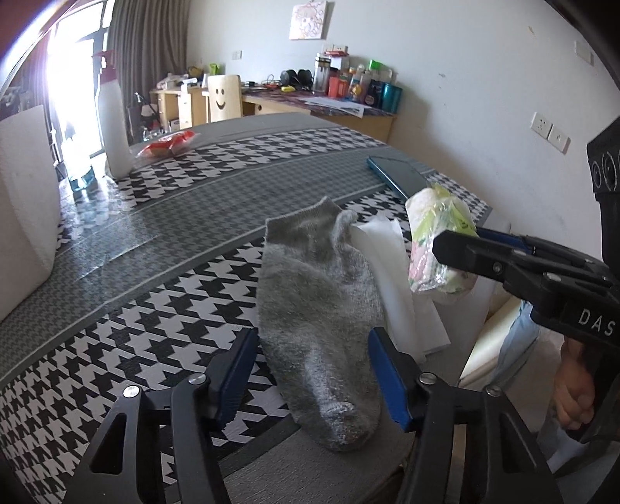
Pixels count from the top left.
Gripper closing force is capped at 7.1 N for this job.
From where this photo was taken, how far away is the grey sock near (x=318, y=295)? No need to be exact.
The depth is 0.14 m.
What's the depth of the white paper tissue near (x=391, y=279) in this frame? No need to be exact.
The camera is 0.15 m from the white paper tissue near (x=391, y=279).
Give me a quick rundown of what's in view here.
A grey sock lies on a table with a black-and-white houndstooth cover, between two black gripper fingers with blue inner faces. Another black gripper arm comes in from the right, next to a crumpled packet with white and green on it. Behind the table there's a cluttered desk against a pale wall, with a bright window and curtains on the left.
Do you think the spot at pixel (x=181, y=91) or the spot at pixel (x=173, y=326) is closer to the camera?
The spot at pixel (x=173, y=326) is in front.
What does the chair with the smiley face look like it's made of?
It looks like pale wood or plastic, hard to say which from here.
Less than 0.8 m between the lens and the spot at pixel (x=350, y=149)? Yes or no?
Yes.
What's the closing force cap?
7.1 N
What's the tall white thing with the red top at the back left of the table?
It looks like a spray or pump bottle.
